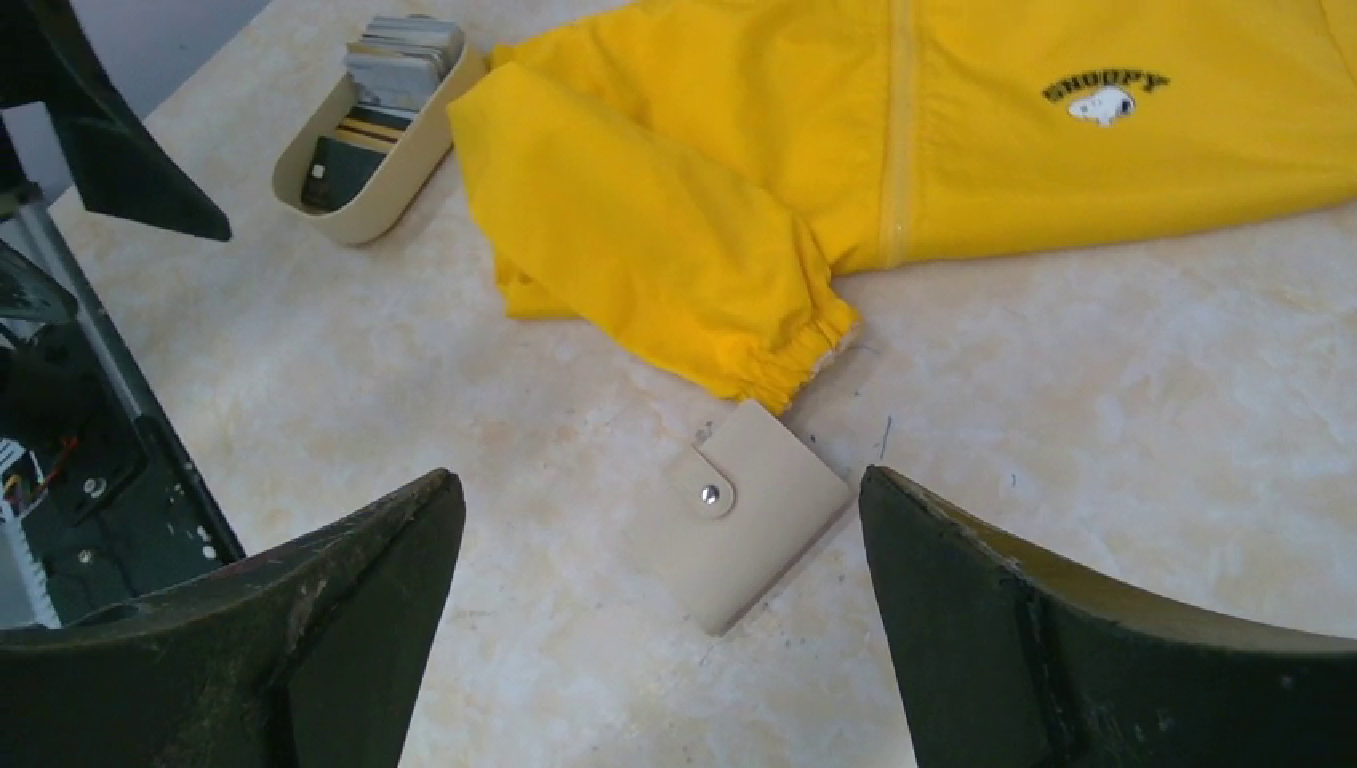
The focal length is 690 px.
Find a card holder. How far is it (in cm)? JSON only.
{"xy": [751, 500], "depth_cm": 36.0}
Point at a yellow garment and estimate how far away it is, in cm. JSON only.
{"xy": [722, 151], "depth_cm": 43.8}
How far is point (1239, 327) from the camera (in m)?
0.349
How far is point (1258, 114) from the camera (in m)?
0.369
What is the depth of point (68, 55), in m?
0.301
